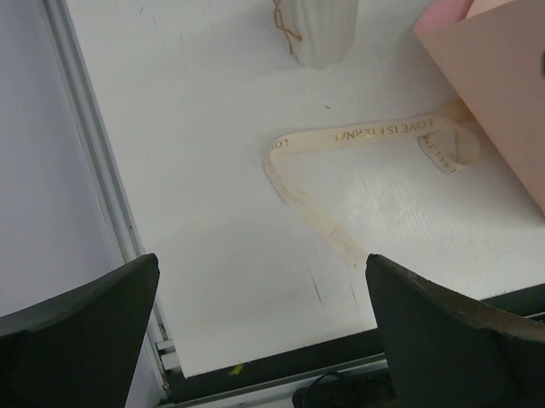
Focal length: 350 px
From the fingertips, the distance to the vase comes to 27.6 centimetres.
To be level with the cream ribbon at column 437, row 129, the gripper must still advance 25.3 centimetres.
Compared with the jaws, the cream ribbon at column 437, row 129 is off to the right.
